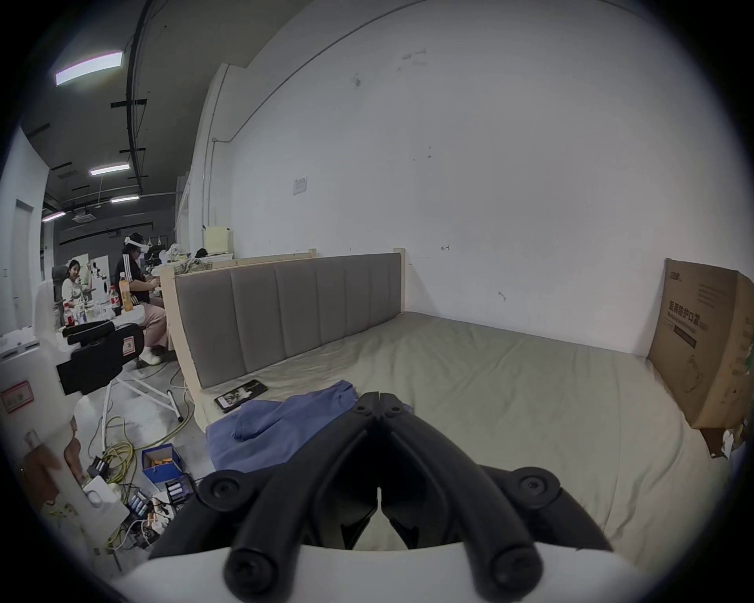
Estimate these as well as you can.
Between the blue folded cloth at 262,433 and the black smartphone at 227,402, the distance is 18.0 cm.
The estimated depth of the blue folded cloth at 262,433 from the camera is 38.5 cm.
